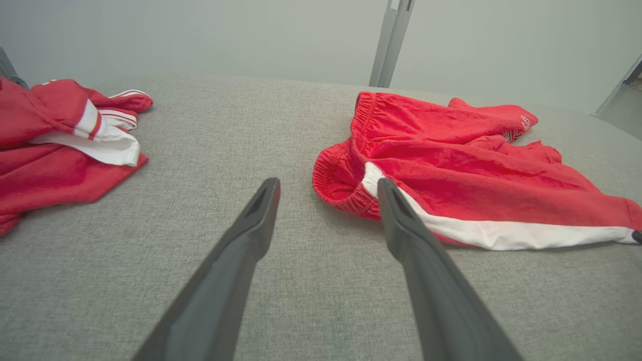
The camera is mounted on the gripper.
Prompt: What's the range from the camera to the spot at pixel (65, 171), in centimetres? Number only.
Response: 18

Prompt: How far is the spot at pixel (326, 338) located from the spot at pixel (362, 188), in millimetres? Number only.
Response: 94

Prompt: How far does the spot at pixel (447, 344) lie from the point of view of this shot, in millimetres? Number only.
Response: 52

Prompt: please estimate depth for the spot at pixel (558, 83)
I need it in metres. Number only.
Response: 0.87

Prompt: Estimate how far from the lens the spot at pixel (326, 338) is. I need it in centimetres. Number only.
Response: 14

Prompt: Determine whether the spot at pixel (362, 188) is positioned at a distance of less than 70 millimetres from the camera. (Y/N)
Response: N

